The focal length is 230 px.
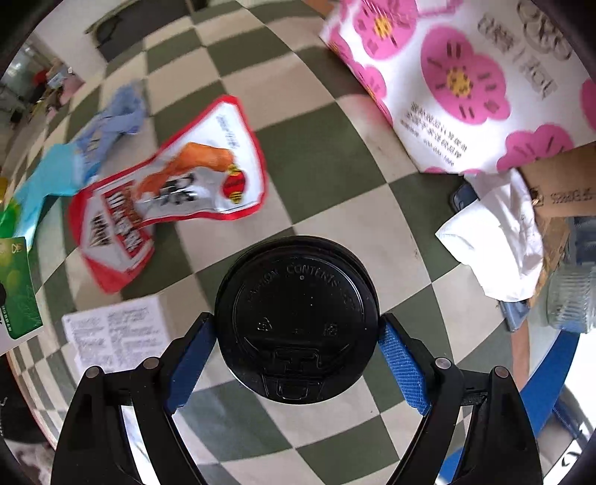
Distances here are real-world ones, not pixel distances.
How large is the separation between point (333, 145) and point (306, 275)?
99 mm

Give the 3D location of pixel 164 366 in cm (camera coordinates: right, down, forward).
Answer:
(-4.7, 4.0, 6.6)

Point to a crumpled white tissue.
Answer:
(499,235)

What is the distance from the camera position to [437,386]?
5.7cm

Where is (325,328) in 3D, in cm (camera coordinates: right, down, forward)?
(1.3, 3.2, 9.7)

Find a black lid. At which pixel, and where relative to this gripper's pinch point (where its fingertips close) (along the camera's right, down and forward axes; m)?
(298, 321), offset (0.000, -0.008, -0.032)

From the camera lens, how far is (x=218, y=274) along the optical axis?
0.140m

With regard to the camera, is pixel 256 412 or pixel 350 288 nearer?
pixel 350 288

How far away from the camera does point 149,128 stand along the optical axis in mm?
146

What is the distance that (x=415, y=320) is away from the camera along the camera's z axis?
136 mm

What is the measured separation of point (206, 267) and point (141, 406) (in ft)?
0.336

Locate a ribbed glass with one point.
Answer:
[574,302]

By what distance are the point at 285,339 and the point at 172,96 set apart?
0.215 metres

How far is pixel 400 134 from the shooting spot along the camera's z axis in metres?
0.147

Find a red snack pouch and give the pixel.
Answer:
[175,194]

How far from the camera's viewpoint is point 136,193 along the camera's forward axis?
14.0 centimetres

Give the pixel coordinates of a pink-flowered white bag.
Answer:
(466,78)

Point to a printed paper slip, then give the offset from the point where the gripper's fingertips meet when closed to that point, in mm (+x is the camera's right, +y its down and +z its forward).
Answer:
(116, 332), offset (-139, 23, 0)

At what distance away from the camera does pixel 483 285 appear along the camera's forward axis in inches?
5.47

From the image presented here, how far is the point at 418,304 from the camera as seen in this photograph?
13.7 cm

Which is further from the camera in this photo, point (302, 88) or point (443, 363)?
point (302, 88)

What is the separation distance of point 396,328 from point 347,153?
0.115 meters
